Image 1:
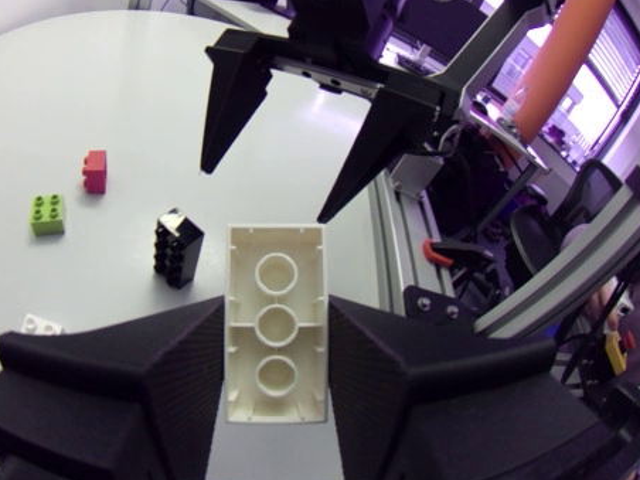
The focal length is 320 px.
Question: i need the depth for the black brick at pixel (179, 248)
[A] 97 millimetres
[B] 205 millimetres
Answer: [B]

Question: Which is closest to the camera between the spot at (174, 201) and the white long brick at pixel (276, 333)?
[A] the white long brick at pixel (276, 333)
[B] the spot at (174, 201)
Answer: [A]

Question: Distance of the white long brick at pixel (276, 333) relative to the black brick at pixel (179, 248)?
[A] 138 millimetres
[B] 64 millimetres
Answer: [A]

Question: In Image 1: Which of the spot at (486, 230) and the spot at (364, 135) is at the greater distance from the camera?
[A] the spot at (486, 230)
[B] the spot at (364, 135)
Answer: [A]

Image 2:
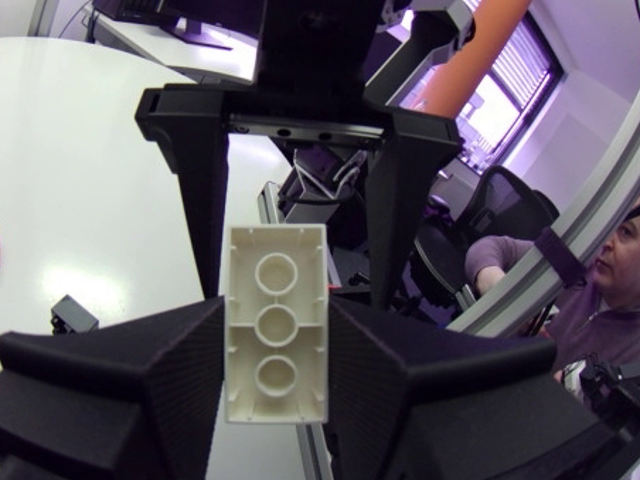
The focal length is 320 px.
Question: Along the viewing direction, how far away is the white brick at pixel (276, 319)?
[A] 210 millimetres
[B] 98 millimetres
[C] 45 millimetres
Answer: [B]

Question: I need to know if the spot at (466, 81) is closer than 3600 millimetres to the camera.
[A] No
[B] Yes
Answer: [B]

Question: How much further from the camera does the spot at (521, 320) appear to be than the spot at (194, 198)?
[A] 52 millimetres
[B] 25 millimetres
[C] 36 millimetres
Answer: [A]

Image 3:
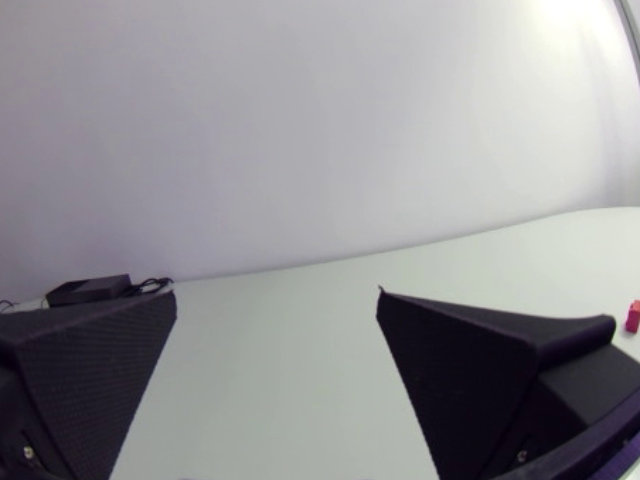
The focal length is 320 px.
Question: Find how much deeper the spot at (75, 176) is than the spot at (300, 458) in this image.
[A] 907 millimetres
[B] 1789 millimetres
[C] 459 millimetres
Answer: [C]

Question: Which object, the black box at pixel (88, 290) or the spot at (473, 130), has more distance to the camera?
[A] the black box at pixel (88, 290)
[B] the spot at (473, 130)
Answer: [B]

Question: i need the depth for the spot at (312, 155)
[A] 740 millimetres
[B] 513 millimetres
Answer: [A]

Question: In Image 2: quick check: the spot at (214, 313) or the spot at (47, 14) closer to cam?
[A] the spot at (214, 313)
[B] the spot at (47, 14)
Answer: [A]

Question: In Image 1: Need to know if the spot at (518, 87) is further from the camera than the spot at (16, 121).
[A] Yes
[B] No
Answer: [A]

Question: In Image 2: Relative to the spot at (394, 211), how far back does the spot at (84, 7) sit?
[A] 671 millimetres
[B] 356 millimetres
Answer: [A]

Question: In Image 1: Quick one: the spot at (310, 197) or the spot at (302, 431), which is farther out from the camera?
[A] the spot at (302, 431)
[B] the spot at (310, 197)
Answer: [B]

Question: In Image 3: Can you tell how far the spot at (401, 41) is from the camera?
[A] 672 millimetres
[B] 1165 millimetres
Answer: [A]

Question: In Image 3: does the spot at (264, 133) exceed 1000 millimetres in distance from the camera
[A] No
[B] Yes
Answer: [A]

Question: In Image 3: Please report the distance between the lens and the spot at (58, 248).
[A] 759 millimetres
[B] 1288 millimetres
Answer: [A]

